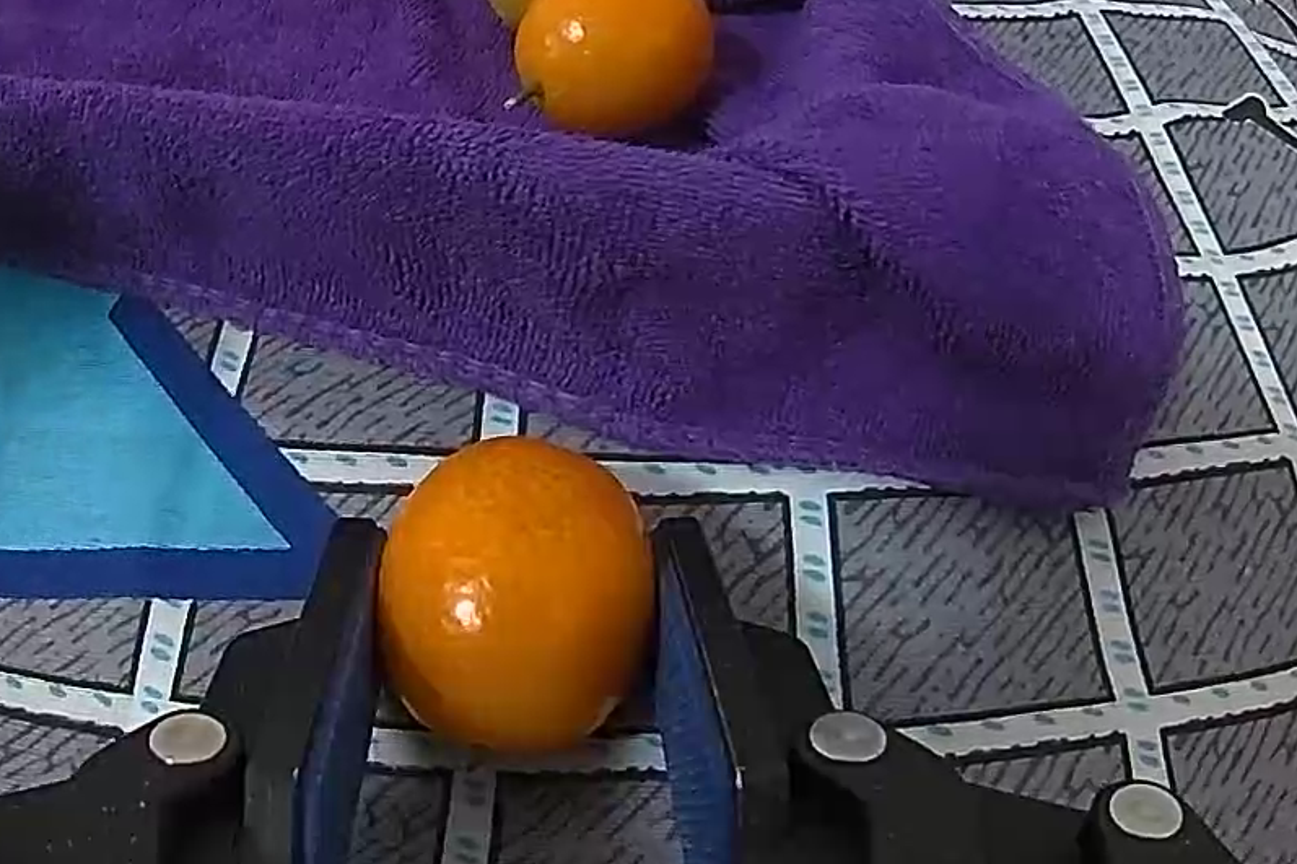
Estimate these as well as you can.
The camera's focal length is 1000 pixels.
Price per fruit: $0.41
Before the grasp: does the orange at (518, 596) fit within a 1 centimeter grip aperture? no
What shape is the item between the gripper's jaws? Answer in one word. Round
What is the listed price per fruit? $0.41 per fruit
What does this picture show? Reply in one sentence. The picture shows a gripper's jaws around an orange fruit, with a purple cloth and another orange fruit behind it.
distance from camera to the orange at (518, 596)? The orange at (518, 596) sits 10 centimeters from the camera.
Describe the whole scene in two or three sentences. A black gripper with blue inner pads has its jaws on either side of a shiny orange fruit. Behind it, another orange fruit with a small stem rests on a rumpled purple towel, and part of a light blue item with a darker blue border is at the left. Everything sits on a grey surface patterned with white lines.
